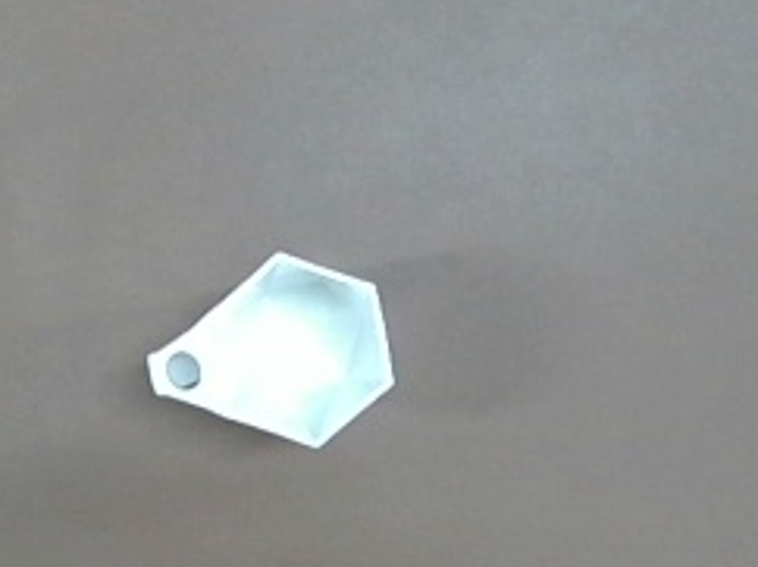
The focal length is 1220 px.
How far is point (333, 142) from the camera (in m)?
0.620
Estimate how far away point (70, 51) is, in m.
0.612
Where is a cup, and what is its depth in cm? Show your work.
Position in the image: (283, 352)
Opposite edges: (200, 318), (393, 382)
Span in the image = √((393 − 200)² + (382 − 318)²) = 203 px
Real span ≈ 10.3 cm
Depth = focal length × real span / span in the image = 1220 × 10.3 / 203 = 61.9 cm
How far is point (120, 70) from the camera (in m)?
0.614
